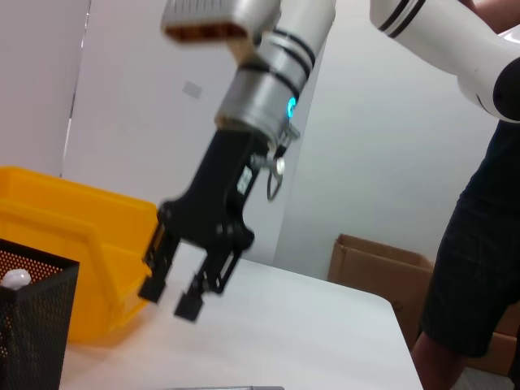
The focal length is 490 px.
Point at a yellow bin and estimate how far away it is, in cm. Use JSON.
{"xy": [107, 215], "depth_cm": 55.4}
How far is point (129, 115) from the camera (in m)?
0.843
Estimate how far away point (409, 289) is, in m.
2.465
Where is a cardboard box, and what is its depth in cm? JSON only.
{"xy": [497, 361], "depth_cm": 259.4}
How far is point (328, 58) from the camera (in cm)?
266.5
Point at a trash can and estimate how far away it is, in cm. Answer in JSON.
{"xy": [35, 312], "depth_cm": 32.0}
